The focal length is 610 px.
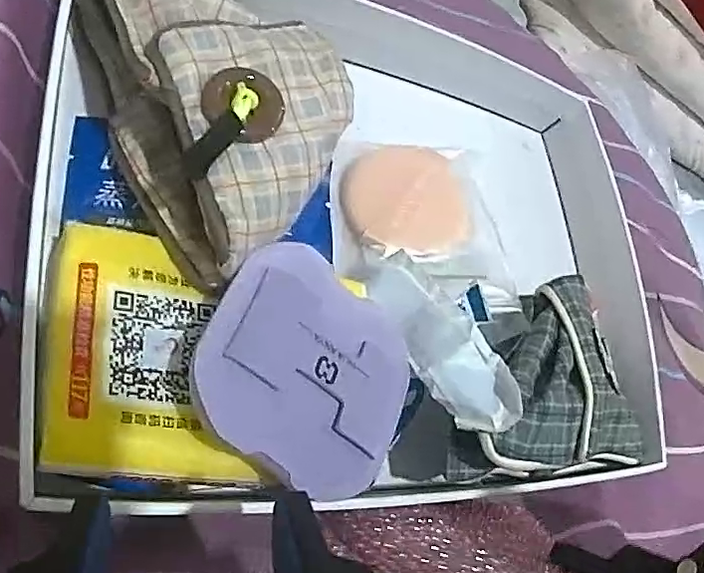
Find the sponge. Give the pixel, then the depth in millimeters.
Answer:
(474,569), 175 millimeters

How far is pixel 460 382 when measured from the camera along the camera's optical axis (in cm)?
18.2

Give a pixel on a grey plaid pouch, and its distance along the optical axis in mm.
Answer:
(569, 390), 206 mm

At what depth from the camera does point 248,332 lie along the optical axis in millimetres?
153

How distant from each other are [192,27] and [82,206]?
0.066 metres

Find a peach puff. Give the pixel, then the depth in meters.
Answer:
(409, 195), 0.238 meters

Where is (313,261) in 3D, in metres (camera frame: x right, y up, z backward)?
(-0.011, 0.007, -0.176)

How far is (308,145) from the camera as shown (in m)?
0.180

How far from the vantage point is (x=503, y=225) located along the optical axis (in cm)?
28.6

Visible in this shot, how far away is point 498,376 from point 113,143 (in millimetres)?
140

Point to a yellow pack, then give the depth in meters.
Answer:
(116, 350), 0.149 meters

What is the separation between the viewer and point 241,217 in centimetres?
15.9

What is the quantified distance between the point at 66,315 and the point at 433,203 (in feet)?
0.484

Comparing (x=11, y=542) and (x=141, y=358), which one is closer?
(x=11, y=542)

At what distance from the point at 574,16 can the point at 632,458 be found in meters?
0.609

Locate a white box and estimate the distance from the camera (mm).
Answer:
(36, 260), 134 mm

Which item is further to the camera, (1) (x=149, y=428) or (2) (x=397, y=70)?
(2) (x=397, y=70)

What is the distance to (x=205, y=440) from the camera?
15.1cm

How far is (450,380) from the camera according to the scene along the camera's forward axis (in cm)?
18.2

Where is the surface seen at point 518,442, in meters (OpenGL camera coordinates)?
(0.053, -0.046, -0.181)

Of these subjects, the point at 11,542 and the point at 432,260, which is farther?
the point at 432,260

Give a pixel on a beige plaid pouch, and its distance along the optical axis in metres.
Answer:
(225, 111), 0.161 metres

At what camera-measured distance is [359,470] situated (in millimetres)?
159
